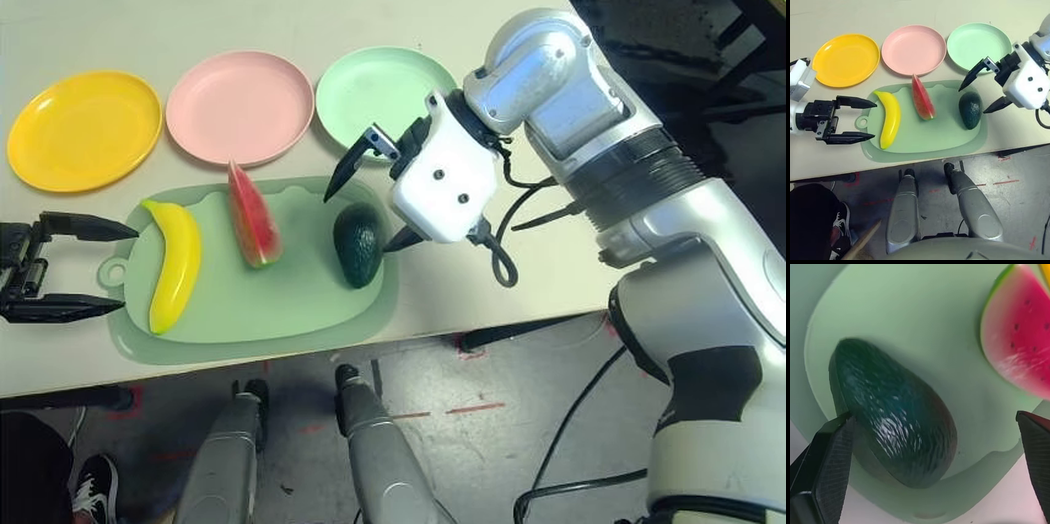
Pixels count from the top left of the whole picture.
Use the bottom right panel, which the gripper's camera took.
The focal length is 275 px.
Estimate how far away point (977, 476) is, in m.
0.206
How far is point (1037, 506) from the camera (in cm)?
22.6
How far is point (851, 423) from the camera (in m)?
0.120
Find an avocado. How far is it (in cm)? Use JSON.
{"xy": [897, 421], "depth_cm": 12.9}
